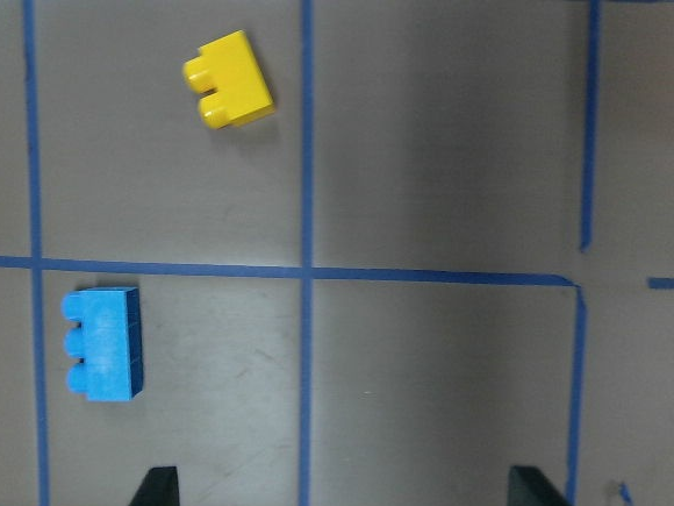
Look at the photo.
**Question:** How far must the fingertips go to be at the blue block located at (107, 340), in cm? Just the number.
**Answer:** 34.2

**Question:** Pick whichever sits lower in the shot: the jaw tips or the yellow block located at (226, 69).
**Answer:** the jaw tips

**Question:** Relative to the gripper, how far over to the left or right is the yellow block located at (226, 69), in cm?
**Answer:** left: 7.8

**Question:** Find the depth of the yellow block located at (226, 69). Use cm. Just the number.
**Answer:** 42.8

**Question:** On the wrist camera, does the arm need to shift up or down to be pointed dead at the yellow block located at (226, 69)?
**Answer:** up

